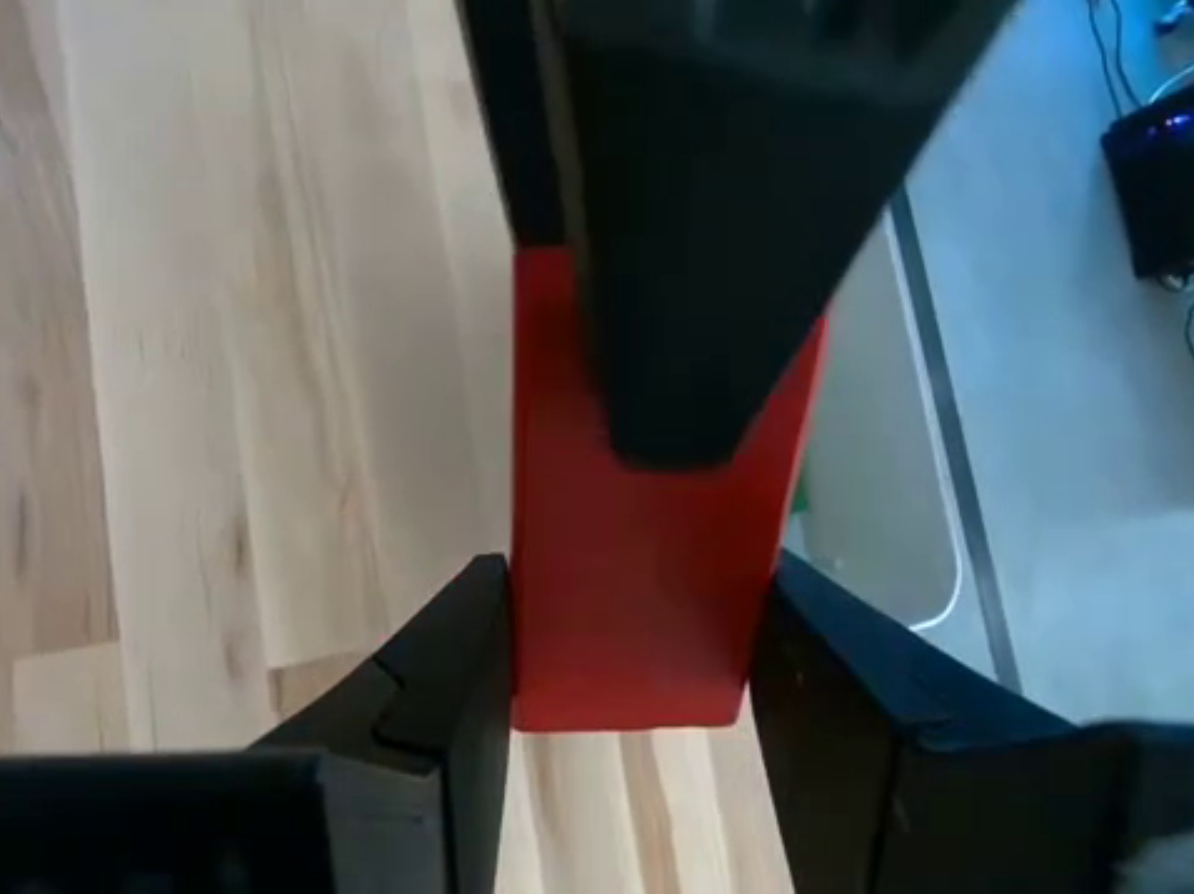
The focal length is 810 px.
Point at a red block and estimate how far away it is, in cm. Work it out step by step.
Position in the image: (643, 545)
Endpoints: (516, 489), (791, 493)
Span in the image = √((791 - 516)² + (493 - 489)²) = 275 px
Actual span ≈ 2.9 cm
Distance = focal length · actual span / span in the image = 810 · 2.9 / 275 = 8.5 cm
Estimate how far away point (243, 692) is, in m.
0.275
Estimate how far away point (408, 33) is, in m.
0.350
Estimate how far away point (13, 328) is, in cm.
26.1
